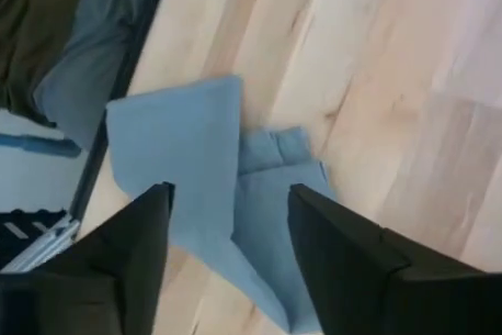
(1) For this frame, decide whether the end effector is aligned with the grey napkin @ [178, 145] to within 3 cm. Write 1 for yes and 0 for no.
Solution: 0
(2) How far does the hand have to reach forward to get level with the grey napkin @ [178, 145]?
Solution: Approx. 17.2 cm.
